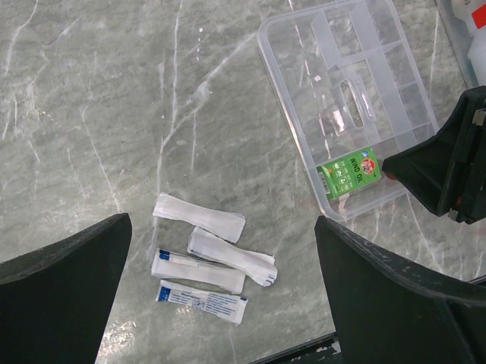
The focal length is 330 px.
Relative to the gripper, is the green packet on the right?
yes
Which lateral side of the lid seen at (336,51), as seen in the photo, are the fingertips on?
left
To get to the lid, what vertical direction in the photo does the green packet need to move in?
up
